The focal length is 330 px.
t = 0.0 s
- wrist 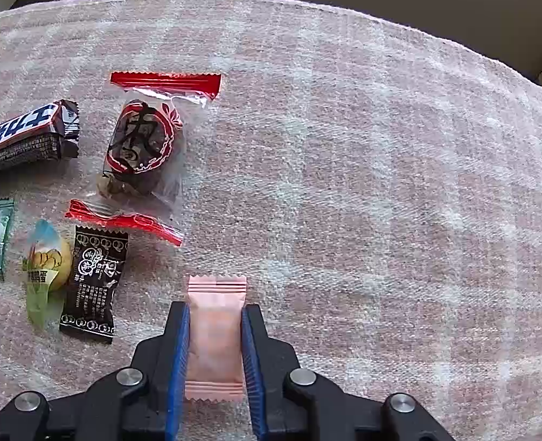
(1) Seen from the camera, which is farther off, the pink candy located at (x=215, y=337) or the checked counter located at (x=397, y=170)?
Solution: The checked counter
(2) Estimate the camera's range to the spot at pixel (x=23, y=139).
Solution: 136 mm
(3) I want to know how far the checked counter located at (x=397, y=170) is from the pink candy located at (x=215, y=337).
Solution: 125 mm
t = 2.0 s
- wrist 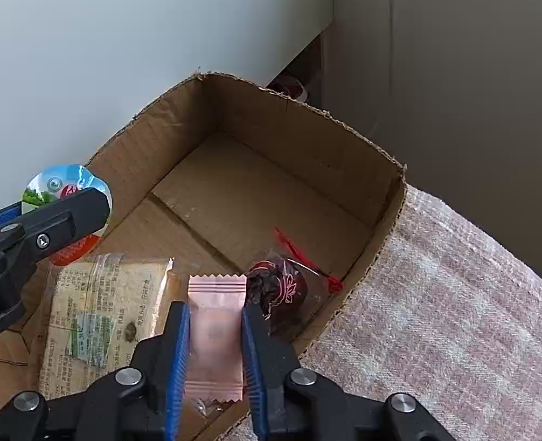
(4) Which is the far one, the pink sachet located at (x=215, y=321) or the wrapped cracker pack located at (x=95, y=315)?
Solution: The wrapped cracker pack
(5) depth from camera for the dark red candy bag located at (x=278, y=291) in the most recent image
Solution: 169 mm
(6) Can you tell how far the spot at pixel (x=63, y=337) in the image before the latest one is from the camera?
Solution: 126 mm
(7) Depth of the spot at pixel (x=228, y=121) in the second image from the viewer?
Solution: 251 mm
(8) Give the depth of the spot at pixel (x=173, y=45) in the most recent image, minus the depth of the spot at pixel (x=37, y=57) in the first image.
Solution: 111 mm
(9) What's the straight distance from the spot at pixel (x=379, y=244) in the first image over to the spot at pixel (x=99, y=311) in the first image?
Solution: 134 mm
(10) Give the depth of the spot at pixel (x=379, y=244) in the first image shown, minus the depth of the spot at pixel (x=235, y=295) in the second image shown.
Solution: 35 mm
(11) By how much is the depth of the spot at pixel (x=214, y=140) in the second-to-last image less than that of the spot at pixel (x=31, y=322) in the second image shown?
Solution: 36 mm
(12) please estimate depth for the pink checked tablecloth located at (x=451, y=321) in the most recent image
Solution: 190 mm
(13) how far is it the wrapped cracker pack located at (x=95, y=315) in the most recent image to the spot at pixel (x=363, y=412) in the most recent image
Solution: 153 mm
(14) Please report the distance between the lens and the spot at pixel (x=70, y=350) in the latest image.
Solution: 157 mm
